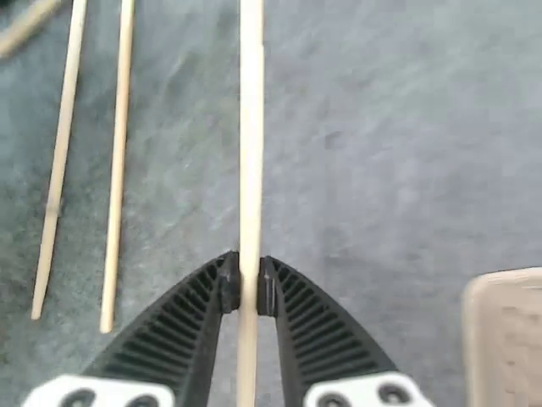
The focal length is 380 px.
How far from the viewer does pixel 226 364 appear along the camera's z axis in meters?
0.218

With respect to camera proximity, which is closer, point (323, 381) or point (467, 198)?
point (323, 381)

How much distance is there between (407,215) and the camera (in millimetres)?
234

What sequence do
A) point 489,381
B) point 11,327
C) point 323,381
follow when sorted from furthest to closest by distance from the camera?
point 489,381
point 11,327
point 323,381

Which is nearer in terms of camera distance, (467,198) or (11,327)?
(11,327)

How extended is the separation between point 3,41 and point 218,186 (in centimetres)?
13.0

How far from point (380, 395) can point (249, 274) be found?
0.218 feet

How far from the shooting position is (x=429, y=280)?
0.781 feet

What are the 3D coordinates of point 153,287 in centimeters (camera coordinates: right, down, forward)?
(-6.9, 4.6, 21.1)

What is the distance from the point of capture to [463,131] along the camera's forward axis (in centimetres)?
23.9

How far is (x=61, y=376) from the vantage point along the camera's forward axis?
0.204 metres

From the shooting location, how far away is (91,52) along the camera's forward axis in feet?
0.661

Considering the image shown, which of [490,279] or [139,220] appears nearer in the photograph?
[139,220]

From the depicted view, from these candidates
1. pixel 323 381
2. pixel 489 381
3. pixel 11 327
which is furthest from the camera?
pixel 489 381

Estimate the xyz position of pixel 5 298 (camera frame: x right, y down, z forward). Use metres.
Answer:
(-0.143, 0.049, 0.199)

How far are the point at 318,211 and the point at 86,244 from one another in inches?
5.07

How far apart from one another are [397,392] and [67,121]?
0.199 meters

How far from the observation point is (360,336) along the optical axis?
9.3 cm

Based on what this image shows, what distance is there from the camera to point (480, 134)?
241 millimetres

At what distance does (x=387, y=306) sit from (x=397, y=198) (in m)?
0.066

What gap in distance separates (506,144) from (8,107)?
28.7 cm

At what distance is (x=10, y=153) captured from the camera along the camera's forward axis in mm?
198

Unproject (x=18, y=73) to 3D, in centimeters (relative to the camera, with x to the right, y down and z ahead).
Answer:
(-13.5, -6.7, 19.6)
